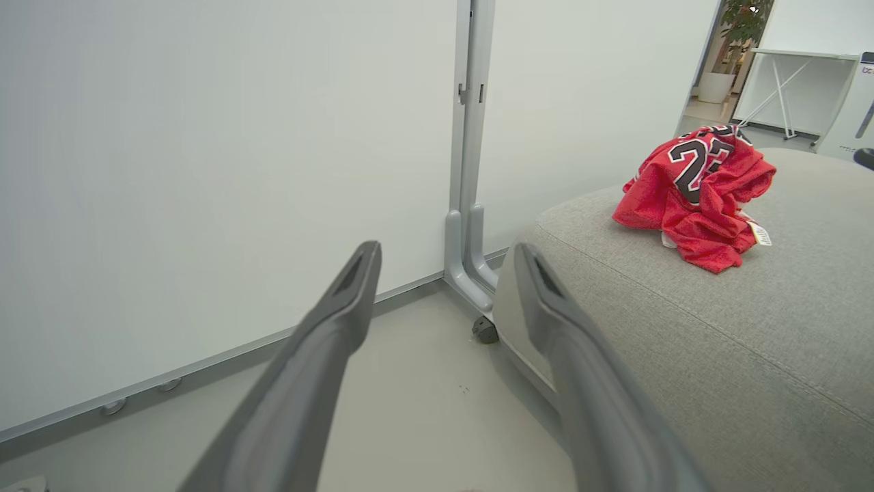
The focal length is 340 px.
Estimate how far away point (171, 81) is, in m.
0.393
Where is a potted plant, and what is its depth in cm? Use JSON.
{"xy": [741, 27], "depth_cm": 360.5}
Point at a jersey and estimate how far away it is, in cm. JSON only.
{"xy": [696, 199], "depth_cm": 38.2}
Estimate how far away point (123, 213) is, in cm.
41.9
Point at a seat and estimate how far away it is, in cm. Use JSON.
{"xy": [683, 341], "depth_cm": 33.9}
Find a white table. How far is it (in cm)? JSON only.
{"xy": [799, 58], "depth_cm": 263.6}
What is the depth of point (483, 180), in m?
0.763
